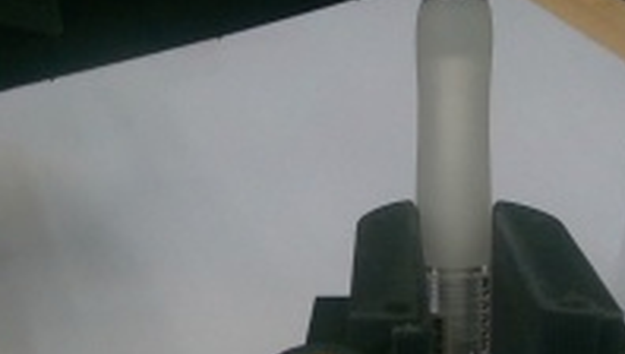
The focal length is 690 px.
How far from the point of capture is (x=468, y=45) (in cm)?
10.3

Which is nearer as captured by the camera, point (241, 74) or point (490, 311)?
point (490, 311)

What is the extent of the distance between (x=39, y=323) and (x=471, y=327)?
0.303m

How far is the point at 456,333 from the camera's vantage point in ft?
0.307

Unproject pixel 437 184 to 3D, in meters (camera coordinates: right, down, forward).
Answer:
(0.019, 0.001, 0.100)

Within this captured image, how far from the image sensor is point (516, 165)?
41.0 cm

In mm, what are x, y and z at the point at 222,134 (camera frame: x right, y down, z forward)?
(-57, -27, 459)

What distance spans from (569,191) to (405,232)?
32.3 centimetres

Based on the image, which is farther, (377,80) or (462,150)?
(377,80)

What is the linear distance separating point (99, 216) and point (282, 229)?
108mm

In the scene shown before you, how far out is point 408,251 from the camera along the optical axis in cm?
8.9

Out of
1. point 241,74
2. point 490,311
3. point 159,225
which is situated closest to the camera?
point 490,311

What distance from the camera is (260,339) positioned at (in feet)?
1.075

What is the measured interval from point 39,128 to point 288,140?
0.170 meters

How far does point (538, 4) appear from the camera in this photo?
0.607m

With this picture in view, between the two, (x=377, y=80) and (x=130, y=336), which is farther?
(x=377, y=80)

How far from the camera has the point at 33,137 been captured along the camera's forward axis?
47.1 cm

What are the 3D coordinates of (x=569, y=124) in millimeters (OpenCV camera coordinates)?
(168, -34, 437)

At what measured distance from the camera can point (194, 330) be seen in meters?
0.336

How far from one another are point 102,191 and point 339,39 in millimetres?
221

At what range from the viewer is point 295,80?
502 mm

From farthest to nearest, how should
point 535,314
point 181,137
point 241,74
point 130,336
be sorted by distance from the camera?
1. point 241,74
2. point 181,137
3. point 130,336
4. point 535,314

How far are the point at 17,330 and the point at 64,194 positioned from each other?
0.332ft
